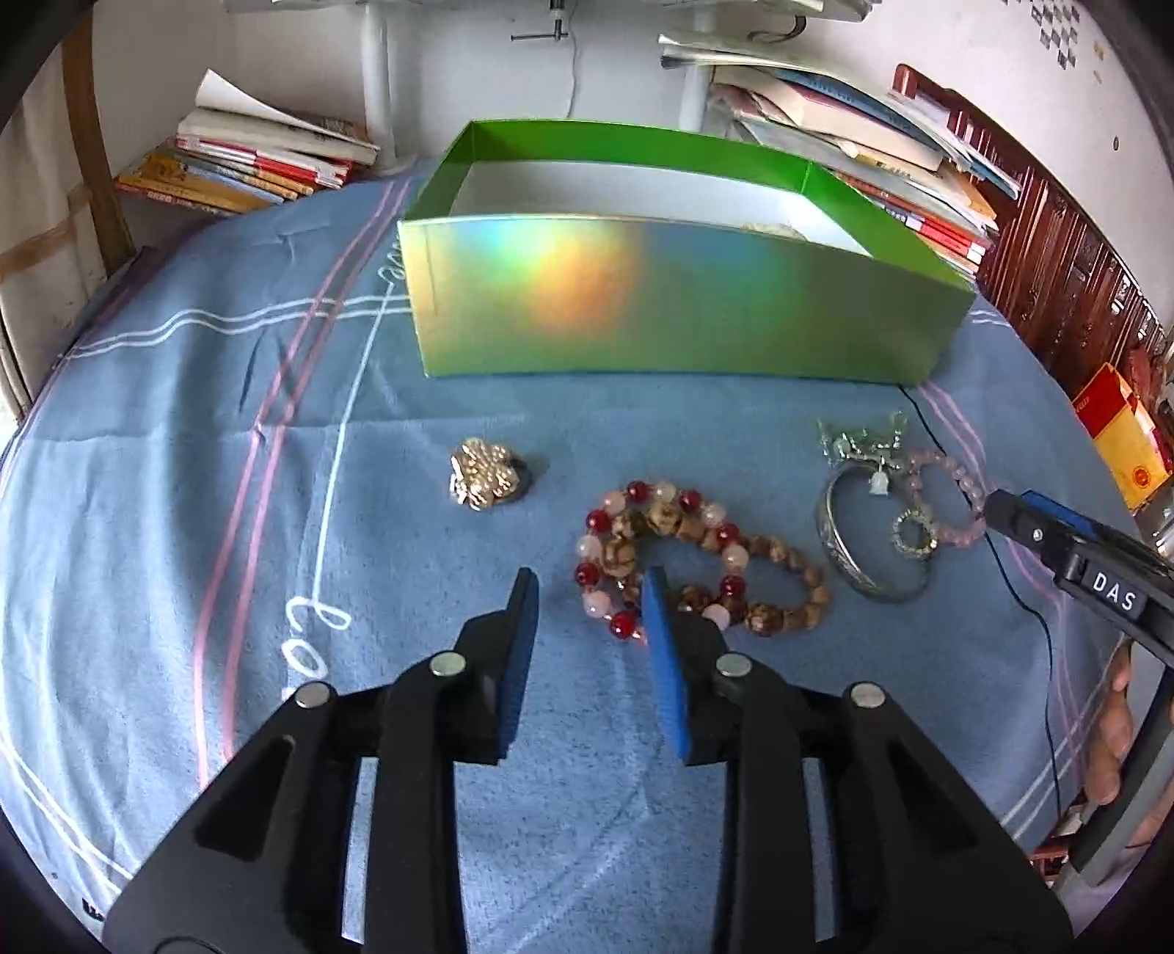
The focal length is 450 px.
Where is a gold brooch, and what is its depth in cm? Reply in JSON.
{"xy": [491, 475], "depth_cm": 14.2}
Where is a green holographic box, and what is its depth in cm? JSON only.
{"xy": [556, 243], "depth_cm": 13.8}
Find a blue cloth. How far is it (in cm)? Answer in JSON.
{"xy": [365, 544], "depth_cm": 13.7}
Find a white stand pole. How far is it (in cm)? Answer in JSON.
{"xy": [698, 91], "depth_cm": 34.9}
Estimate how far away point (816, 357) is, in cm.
19.2
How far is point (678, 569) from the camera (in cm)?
14.2
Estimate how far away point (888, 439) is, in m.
0.185
